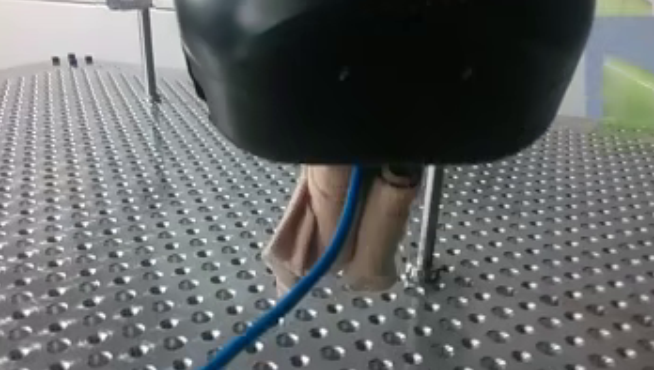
1. closest to cam between the point at [192, 158] and the thin metal post at [427, 220]? Return JSON.
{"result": "thin metal post at [427, 220]"}
2. closest to cam between the point at [12, 307] and the point at [72, 207]? Return JSON.
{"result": "point at [12, 307]"}
3. closest to cam between the point at [10, 0] and the point at [446, 235]? Return JSON.
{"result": "point at [446, 235]"}
4. closest to cam between the point at [170, 333] and the point at [170, 51]? Return JSON.
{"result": "point at [170, 333]"}
